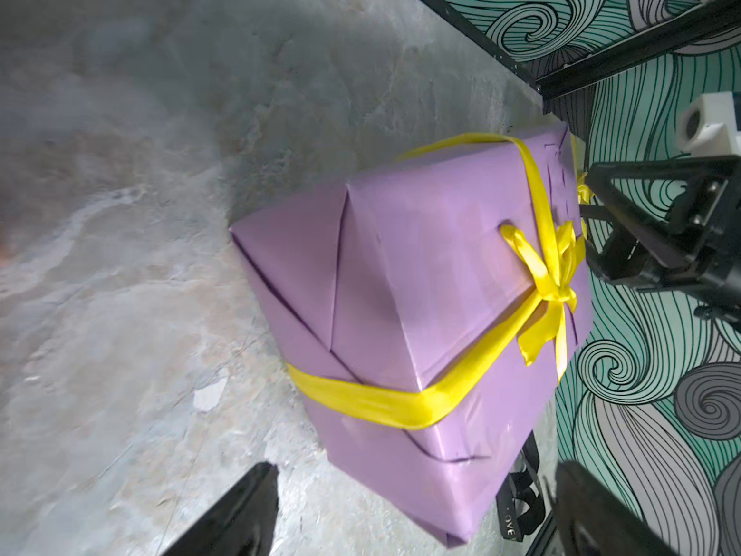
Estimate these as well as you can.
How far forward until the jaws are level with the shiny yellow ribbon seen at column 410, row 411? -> 0.036m.
